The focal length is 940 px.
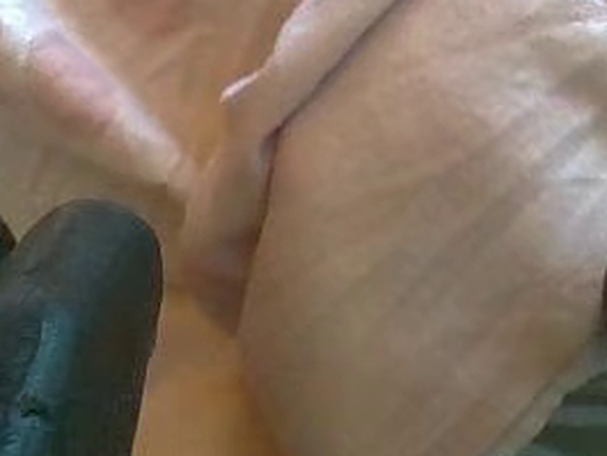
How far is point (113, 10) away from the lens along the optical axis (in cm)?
15.0

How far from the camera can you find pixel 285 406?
13.4cm

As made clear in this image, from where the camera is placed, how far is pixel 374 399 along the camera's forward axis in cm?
12.0

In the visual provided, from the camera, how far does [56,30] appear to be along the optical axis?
15.2 cm

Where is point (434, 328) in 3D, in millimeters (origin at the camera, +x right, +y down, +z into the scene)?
(16, 12, 113)

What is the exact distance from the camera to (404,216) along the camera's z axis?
0.364ft

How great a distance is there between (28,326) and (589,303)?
0.067m

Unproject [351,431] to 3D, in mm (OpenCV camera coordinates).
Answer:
(6, 27, 125)

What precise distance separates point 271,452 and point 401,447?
0.037 metres

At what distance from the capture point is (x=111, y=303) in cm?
8.6

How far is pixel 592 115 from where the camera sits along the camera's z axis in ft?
0.350

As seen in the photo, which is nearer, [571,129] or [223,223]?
[571,129]

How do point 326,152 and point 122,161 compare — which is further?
point 122,161

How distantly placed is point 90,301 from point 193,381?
8.4 cm

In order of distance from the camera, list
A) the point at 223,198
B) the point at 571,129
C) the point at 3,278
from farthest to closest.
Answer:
the point at 223,198 → the point at 571,129 → the point at 3,278

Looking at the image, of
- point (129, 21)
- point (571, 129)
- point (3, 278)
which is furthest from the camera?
point (129, 21)

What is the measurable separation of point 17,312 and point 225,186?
0.056 metres

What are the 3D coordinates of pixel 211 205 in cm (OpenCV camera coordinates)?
(-1.3, -0.3, 13.3)

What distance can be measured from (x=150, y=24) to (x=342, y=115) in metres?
0.050

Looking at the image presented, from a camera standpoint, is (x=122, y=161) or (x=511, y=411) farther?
(x=122, y=161)

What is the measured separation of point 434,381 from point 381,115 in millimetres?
33

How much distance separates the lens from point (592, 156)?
107 mm

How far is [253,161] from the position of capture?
122 millimetres
